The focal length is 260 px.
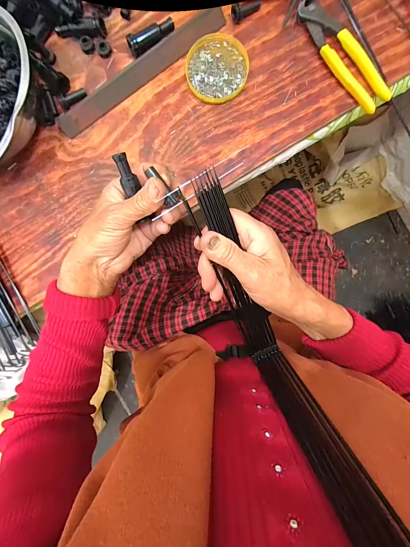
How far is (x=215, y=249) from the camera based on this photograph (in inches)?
9.48

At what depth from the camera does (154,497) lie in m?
0.136

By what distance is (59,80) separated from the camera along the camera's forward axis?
34.7 centimetres

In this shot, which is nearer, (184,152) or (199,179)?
(199,179)

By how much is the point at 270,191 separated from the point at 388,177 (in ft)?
2.207

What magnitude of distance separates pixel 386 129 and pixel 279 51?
0.791 meters

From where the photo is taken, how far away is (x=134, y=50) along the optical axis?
345 mm

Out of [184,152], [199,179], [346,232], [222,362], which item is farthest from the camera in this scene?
[346,232]

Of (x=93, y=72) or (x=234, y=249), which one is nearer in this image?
(x=234, y=249)

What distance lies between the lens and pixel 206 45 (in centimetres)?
34.9

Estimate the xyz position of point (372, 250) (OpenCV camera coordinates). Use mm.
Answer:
(712, -98, 1090)

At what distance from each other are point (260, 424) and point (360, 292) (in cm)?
107.7

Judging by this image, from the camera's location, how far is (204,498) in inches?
5.33

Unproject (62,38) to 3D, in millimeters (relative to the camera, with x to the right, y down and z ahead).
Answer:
(-201, -330, 360)

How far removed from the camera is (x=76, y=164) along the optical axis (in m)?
0.368

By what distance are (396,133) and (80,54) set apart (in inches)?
39.60

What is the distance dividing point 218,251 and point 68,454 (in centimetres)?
23.1

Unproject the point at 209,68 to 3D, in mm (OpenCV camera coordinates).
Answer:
(6, -280, 350)

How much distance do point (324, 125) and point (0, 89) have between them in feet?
1.414

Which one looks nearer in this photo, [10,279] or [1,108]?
[1,108]

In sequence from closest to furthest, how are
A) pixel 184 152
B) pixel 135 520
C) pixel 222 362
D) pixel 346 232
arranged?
1. pixel 135 520
2. pixel 222 362
3. pixel 184 152
4. pixel 346 232

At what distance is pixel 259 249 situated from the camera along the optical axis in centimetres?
24.0

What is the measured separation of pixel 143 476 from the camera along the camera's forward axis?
0.147 m
